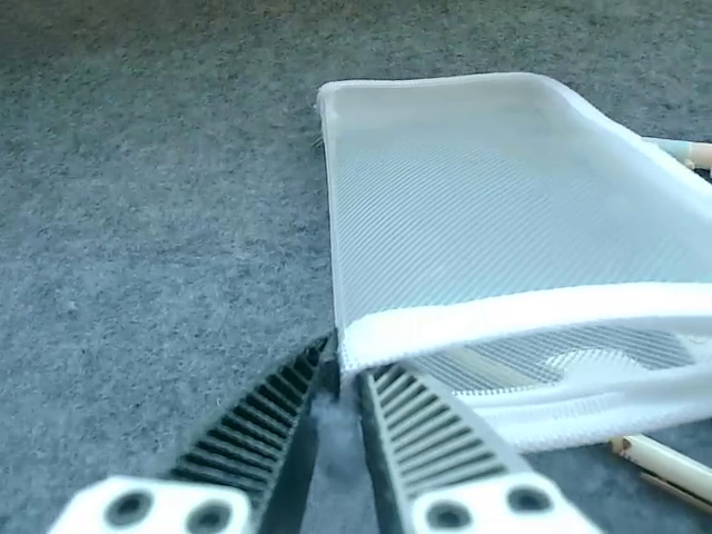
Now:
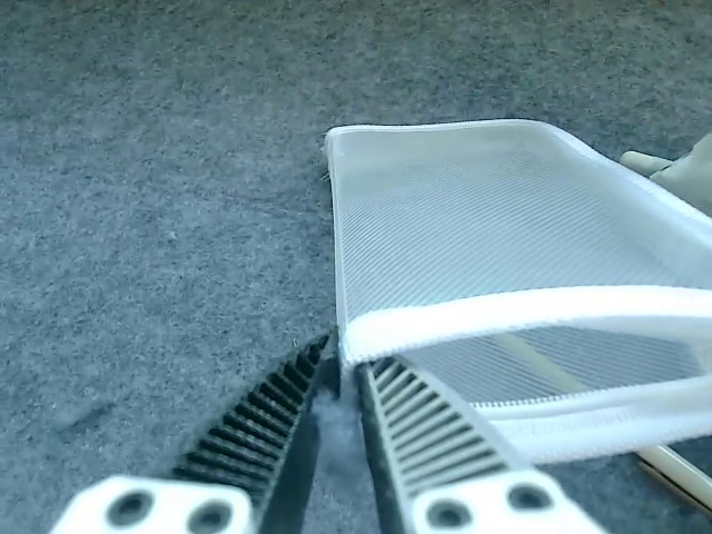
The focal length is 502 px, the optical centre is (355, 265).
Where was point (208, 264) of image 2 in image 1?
[114, 331]
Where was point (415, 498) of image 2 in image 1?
on the gripper
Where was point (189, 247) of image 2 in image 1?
[92, 316]
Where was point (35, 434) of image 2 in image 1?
out of view
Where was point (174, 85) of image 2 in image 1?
[72, 149]
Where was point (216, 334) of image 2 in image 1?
[126, 411]
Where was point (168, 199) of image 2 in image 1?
[67, 267]
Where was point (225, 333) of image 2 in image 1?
[137, 407]
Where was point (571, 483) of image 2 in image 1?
hidden
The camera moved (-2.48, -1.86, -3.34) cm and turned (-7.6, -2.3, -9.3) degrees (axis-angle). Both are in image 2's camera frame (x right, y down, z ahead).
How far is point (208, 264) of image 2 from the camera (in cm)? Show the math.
In image 1: (114, 331)
Lens distortion: small
With the camera's turn undone = (114, 331) rotated by (7.6, 2.3, 9.3) degrees = (137, 226)
Disparity in x = 137 - 208 = -71 px
Pixels from centre = 137 - 355 = -218 px
Depth = (focal length · move right - pixels from centre · move ahead) / disparity = (502 · (-2.48) - (-218) · (-3.34)) / (-71) = (-1244.96 - 728.12) / (-71) = -1973.08 / (-71) = 27.8 cm
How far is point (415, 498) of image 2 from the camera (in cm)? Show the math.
In image 1: it moves with the camera, so can't triangulate
Estimated depth ≈ 7.5 cm
